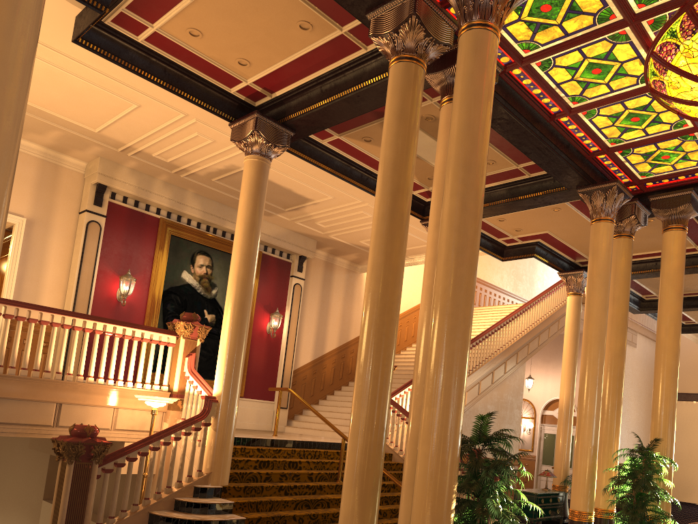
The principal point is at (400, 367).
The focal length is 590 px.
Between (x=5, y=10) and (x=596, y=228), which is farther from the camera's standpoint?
(x=596, y=228)

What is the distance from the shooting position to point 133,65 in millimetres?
7229

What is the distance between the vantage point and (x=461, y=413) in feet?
15.8

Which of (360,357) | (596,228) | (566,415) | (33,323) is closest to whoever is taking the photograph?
(360,357)

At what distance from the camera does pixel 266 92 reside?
7.97 meters

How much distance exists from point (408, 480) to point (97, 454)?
3476 mm

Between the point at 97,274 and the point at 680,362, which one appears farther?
the point at 680,362

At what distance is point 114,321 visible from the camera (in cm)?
801

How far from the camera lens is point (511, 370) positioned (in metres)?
15.8

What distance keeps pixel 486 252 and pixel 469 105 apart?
326 inches

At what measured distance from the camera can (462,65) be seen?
5.08 m

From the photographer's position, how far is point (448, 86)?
247 inches

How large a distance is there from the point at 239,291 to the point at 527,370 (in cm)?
1561

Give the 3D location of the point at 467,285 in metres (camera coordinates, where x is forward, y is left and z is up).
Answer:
(4.86, -0.58, 0.67)

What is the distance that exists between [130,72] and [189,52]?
1323 mm

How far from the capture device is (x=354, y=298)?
1666cm

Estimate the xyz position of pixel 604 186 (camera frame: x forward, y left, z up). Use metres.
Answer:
(9.06, -3.15, 2.77)

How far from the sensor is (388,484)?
1006 centimetres

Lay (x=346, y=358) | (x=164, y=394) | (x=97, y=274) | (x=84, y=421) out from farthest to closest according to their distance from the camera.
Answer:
(x=346, y=358) → (x=97, y=274) → (x=164, y=394) → (x=84, y=421)

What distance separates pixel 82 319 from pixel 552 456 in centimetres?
1676

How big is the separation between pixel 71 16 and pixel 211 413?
16.4 feet

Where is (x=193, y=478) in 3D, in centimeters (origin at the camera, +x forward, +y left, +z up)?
(759, 257, -142)

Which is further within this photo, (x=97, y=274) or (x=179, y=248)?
(x=179, y=248)
